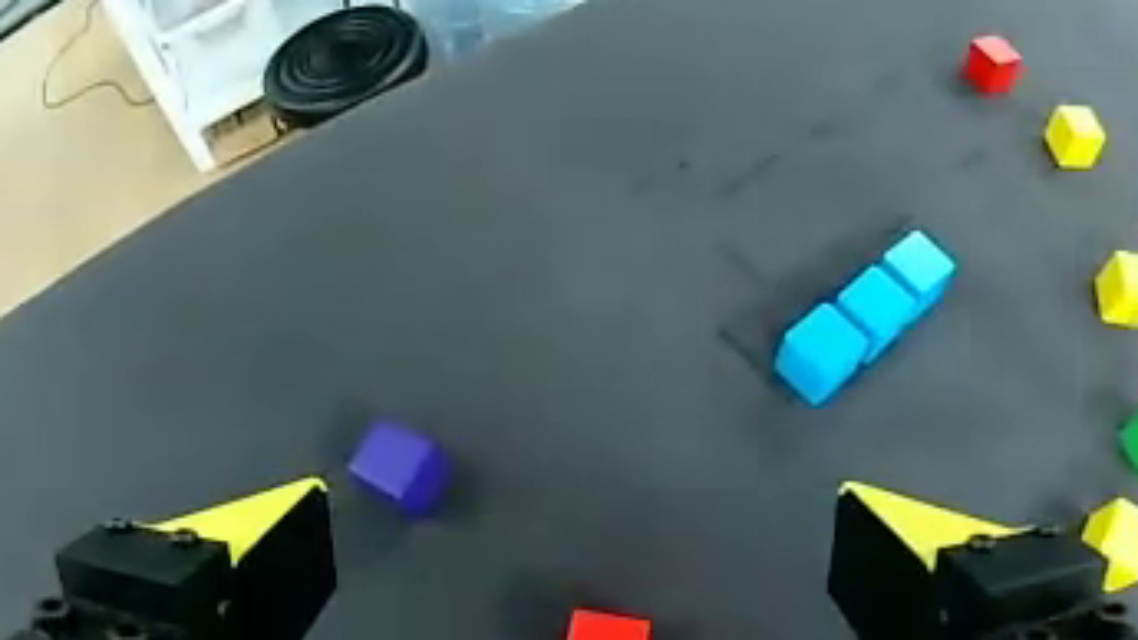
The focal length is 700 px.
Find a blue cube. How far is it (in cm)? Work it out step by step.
Position in the image: (822, 354)
Edges: (787, 385), (850, 322)
Span in the image = sqrt((850 - 787)^2 + (385 - 322)^2) = 89 px
Actual span ≈ 4.1 cm
Distance from the camera = focal length * actual span / span in the image = 700 * 4.1 / 89 = 32.2 cm
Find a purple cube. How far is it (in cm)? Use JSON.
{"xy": [397, 463], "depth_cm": 27.8}
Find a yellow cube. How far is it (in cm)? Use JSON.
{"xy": [1070, 133], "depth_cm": 37.4}
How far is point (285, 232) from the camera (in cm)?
40.1
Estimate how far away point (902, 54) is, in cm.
46.9
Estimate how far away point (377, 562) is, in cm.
27.7
